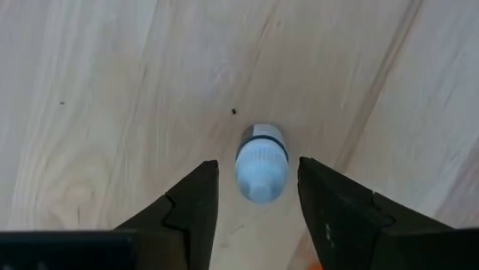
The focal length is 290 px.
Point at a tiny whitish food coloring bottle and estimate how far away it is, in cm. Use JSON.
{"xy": [260, 150], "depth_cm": 9.9}
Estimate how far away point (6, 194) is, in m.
0.142
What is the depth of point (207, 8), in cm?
11.4
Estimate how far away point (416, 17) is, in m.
0.105
